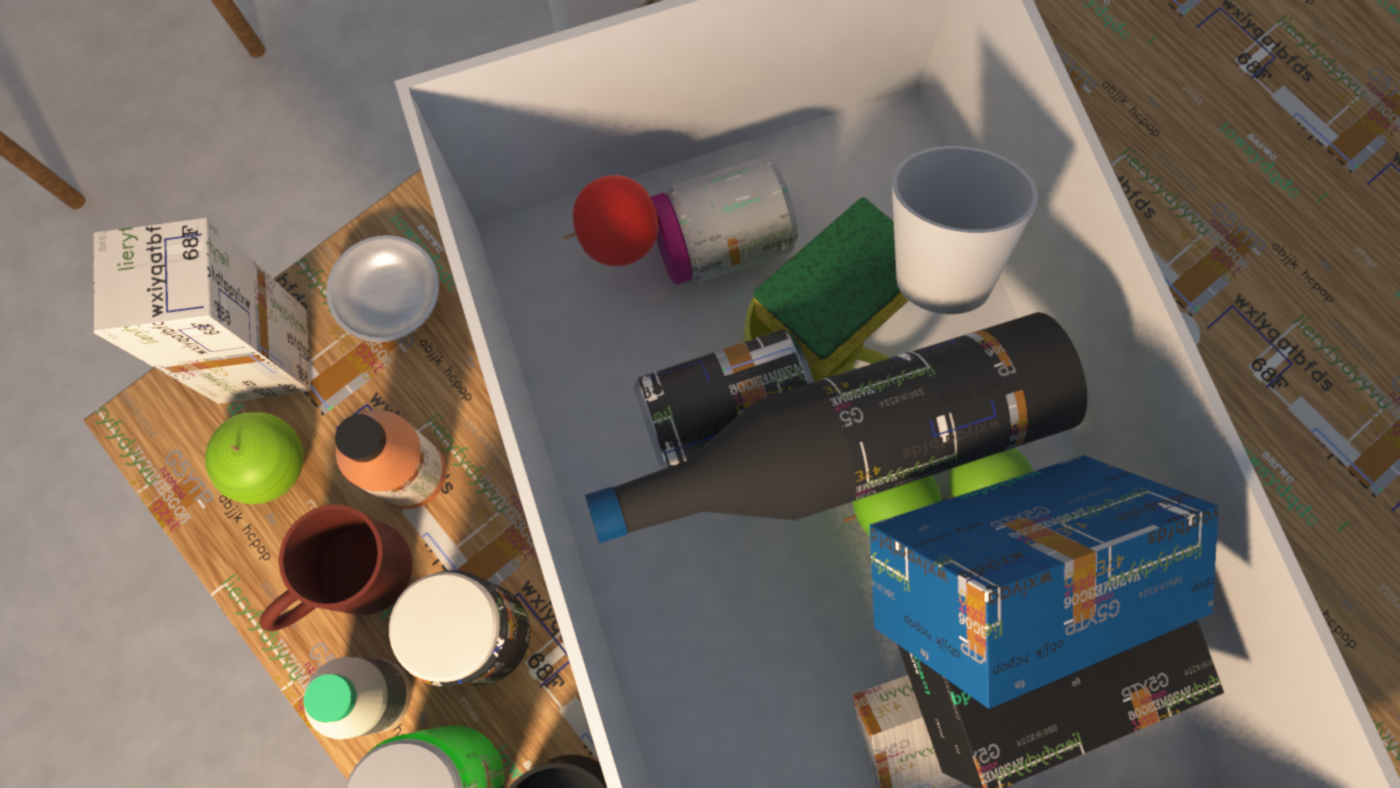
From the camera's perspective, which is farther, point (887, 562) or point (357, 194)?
point (357, 194)

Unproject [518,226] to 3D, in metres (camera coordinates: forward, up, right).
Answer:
(0.901, 0.136, -0.147)

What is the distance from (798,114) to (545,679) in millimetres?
488

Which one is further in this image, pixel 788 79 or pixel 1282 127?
pixel 1282 127

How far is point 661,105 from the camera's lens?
81.7 centimetres

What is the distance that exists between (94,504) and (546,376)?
113.6 cm

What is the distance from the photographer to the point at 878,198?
907mm

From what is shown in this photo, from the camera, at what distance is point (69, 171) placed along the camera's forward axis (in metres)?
1.80

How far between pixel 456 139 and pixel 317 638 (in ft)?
1.25

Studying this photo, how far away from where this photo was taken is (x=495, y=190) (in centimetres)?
85.6

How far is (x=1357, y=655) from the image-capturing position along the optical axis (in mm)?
819

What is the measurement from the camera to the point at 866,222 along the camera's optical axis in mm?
763

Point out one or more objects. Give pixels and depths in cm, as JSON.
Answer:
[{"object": "box", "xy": [1042, 575], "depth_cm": 55.5}, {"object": "can", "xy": [715, 391], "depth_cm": 69.9}]

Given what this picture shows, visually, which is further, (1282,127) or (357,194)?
(357,194)

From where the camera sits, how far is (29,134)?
181.7 centimetres

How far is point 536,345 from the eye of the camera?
876 millimetres

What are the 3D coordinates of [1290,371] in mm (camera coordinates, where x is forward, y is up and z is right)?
(873, 18, 465)

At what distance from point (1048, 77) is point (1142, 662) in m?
0.37
